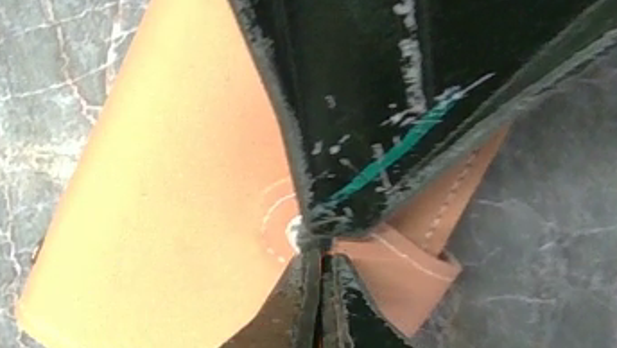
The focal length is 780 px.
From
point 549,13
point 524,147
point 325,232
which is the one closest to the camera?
point 549,13

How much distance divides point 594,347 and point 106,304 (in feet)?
0.35

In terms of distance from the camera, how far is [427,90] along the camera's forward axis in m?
0.12

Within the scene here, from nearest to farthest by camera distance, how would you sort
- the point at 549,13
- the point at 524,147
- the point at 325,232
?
1. the point at 549,13
2. the point at 325,232
3. the point at 524,147

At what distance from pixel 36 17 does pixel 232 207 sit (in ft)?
0.23

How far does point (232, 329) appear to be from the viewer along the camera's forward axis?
0.16 m

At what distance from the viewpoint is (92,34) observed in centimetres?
17.9

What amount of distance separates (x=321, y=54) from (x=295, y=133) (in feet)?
0.06

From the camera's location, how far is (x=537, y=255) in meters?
0.17

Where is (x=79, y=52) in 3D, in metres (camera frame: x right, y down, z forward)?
(-0.053, -0.028, 0.180)

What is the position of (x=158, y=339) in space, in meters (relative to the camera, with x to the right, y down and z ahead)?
(-0.031, 0.034, 0.160)

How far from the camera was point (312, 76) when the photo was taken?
12.0cm

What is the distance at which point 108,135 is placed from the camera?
0.16 metres

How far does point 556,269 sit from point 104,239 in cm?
9.8

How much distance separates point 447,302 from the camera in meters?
0.17

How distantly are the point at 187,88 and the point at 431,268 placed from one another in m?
0.06

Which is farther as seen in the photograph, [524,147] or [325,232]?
[524,147]

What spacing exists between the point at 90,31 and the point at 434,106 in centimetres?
9.3

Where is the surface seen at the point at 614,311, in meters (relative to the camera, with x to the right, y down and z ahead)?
(0.068, 0.030, 0.169)

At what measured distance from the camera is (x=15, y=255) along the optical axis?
0.19 meters

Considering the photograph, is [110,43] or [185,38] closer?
[185,38]

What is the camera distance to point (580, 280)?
6.67 inches

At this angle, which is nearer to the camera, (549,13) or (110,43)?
(549,13)
